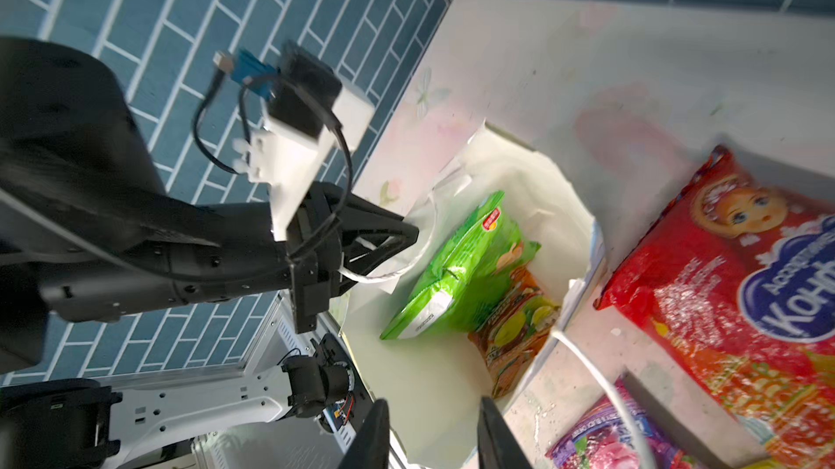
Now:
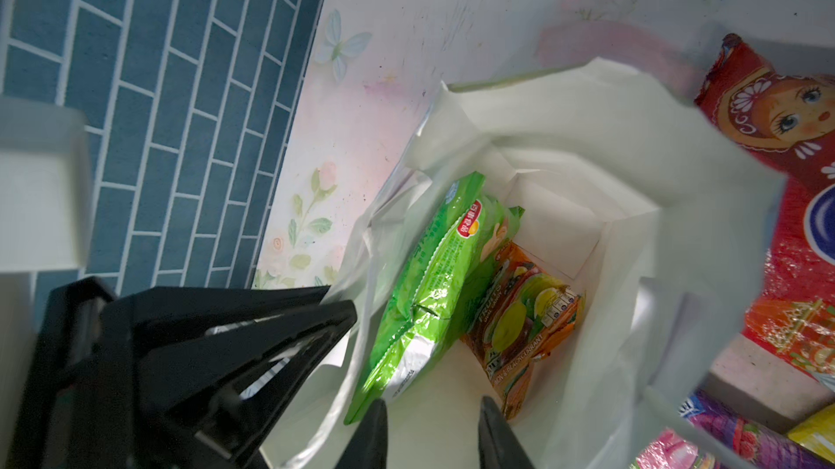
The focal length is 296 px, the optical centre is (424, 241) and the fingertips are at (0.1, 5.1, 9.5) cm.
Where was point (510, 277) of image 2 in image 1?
[519, 294]
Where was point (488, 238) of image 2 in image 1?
[505, 250]
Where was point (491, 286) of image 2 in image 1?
[502, 299]
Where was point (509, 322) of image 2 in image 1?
[511, 326]
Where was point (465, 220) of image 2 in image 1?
[488, 219]
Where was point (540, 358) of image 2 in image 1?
[528, 353]
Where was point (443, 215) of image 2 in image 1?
[475, 214]
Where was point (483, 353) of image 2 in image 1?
[486, 347]
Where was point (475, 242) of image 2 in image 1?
[492, 237]
